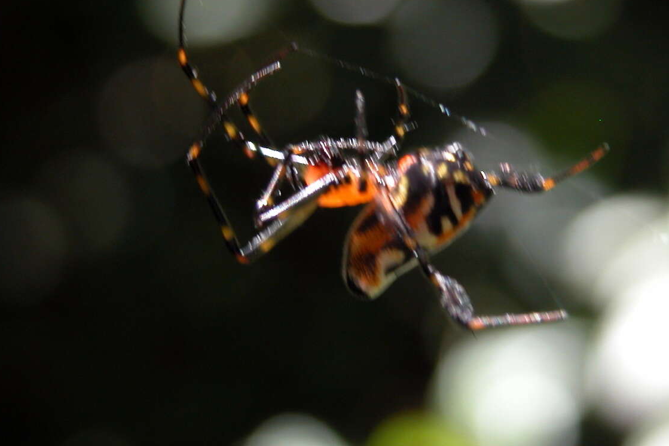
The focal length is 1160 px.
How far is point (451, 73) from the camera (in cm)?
9.8
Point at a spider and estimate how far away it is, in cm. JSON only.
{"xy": [364, 180], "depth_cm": 7.7}
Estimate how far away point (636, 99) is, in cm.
9.8
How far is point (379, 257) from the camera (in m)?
0.075
